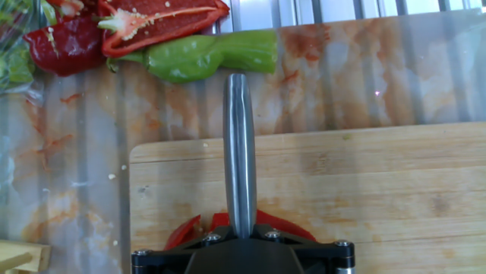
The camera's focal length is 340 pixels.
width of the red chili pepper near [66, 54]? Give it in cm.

Probably around 6.1 cm.

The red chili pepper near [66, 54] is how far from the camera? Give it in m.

Somewhere near 0.311 m.

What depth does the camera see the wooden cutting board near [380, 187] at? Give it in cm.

Roughly 29.7 cm.

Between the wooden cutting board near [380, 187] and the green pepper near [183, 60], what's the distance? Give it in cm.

They're about 20.7 cm apart.

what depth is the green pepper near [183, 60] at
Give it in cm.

I'd estimate 31.2 cm.

